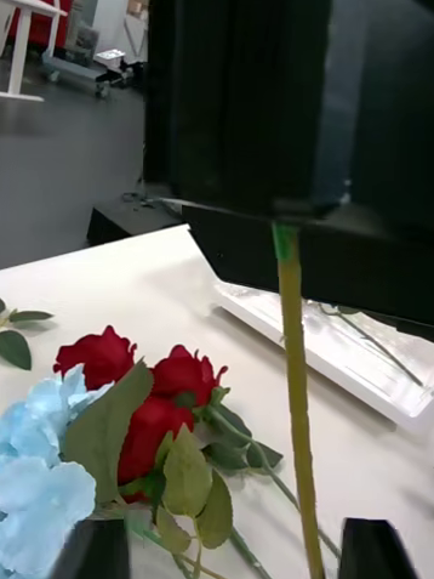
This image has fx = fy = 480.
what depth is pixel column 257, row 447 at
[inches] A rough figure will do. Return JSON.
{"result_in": 19}
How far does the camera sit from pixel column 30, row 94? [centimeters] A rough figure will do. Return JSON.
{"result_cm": 459}
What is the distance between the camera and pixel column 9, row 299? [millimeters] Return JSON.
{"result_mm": 572}
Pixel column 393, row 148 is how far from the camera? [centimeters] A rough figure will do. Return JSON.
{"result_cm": 8}
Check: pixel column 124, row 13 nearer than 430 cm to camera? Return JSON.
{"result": false}
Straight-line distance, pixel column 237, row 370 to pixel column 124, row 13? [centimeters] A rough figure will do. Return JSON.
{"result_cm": 715}
